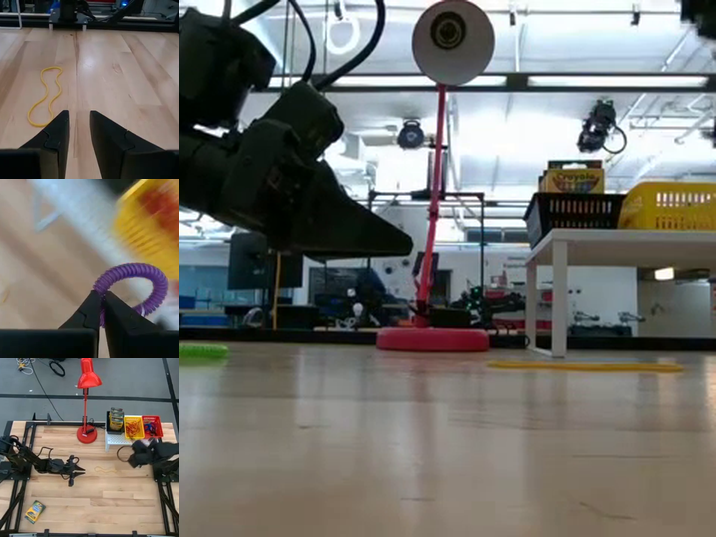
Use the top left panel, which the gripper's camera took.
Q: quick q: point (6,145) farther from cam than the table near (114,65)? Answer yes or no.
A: no
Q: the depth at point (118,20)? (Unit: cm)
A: 53.1
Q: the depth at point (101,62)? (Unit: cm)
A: 36.0
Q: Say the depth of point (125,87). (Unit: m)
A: 0.296
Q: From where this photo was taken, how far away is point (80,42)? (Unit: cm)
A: 43.9
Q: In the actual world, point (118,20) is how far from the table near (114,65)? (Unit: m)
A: 0.245
